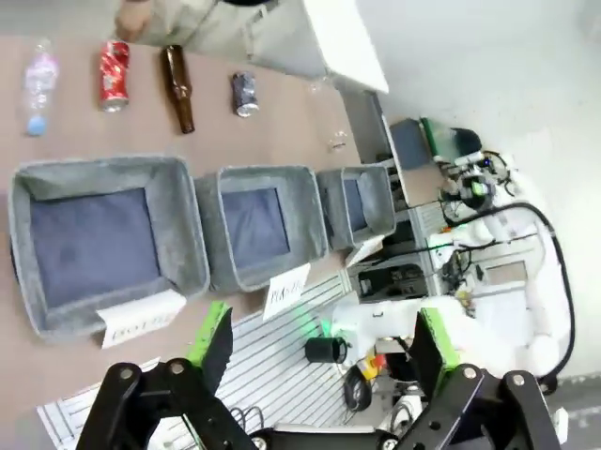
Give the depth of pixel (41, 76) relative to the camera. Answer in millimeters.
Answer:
439
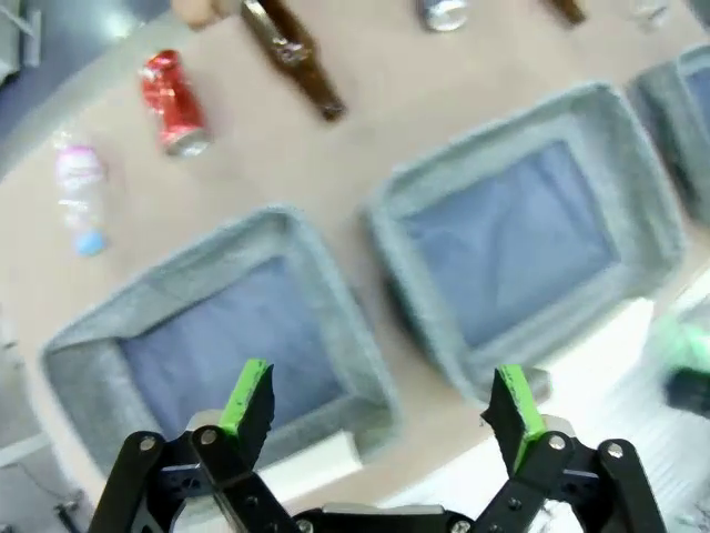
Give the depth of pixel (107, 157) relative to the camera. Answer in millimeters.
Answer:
366
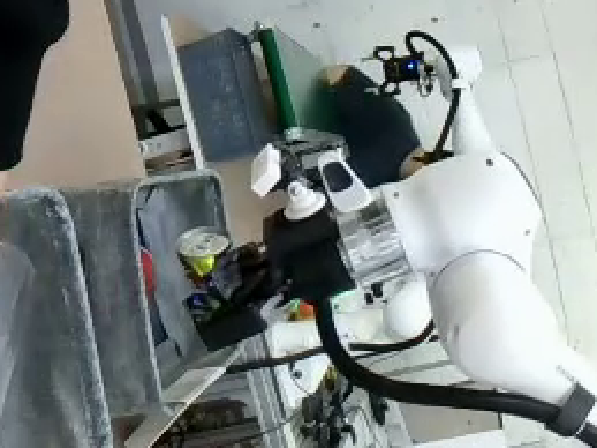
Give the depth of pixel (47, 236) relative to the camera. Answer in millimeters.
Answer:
711
